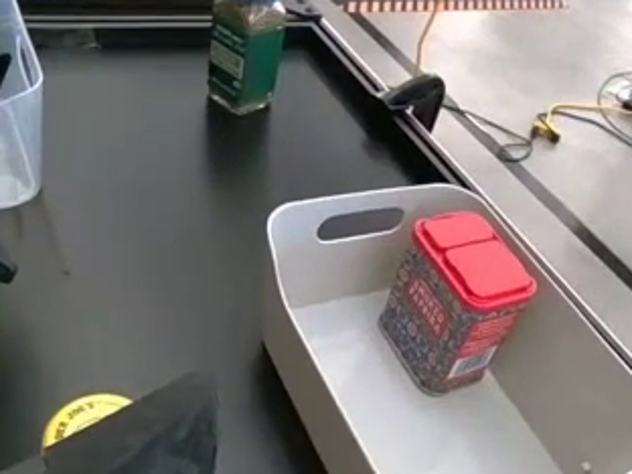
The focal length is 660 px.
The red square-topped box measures 0.069 metres across.
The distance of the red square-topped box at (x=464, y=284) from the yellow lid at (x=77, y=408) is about 0.200 metres.
